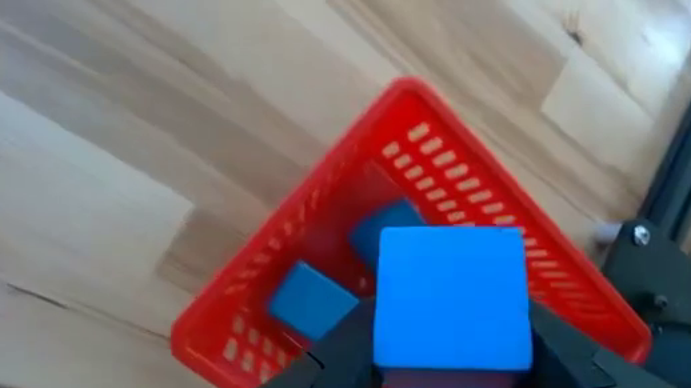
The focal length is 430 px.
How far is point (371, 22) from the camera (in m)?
0.196
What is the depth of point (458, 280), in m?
0.082
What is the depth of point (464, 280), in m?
0.082
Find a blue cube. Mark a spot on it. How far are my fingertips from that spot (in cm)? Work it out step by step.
Where the fingertips would meet: at (440, 315), depth ~ 10.9 cm
Blue cube: at (450, 296), depth ~ 8.1 cm
Ahead = object depth - fingertip depth = 8.1 - 10.9 = -2.8 cm
Right of the fingertips ~ -0.1 cm
Down from the fingertips ~ -0.8 cm
Total distance = sqrt(ahead**2 + right**2 + down**2) = sqrt((-2.8)**2 + (-0.1)**2 + (-0.8)**2) = 2.9 cm
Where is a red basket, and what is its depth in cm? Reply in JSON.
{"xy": [251, 314], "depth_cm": 17.9}
